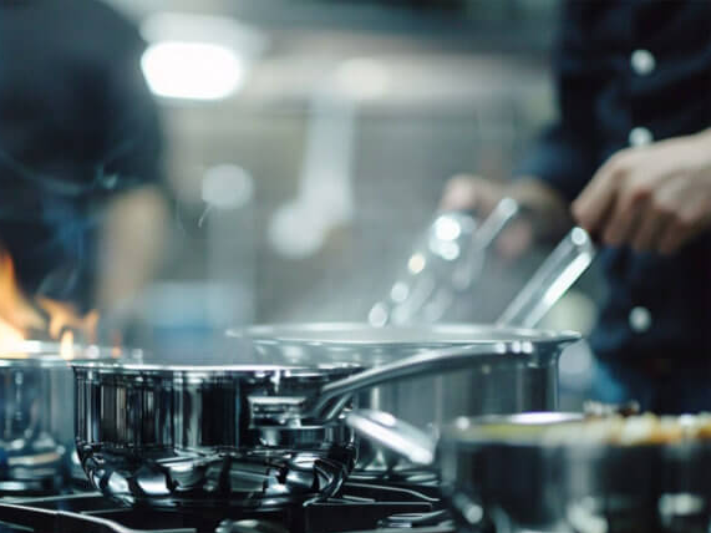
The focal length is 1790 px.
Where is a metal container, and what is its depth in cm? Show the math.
Position in the image: (234, 427)
Opposite edges: (77, 446), (526, 356)
Apparent size = √((526 − 77)² + (446 − 356)²) = 458 px
True size ≈ 29.2 cm
Distance from the camera = focal length × true size ÷ apparent size = 1790 × 29.2 ÷ 458 = 114.1 cm
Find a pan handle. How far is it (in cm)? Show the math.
Position in the image: (374, 376)
Opposite edges: (252, 419), (531, 344)
Apparent size = √((531 − 252)² + (419 − 344)²) = 289 px
True size ≈ 17.7 cm
Distance from the camera = focal length × true size ÷ apparent size = 1790 × 17.7 ÷ 289 = 109.6 cm
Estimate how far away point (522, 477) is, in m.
0.941
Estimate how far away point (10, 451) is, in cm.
139.2
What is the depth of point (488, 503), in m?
0.961
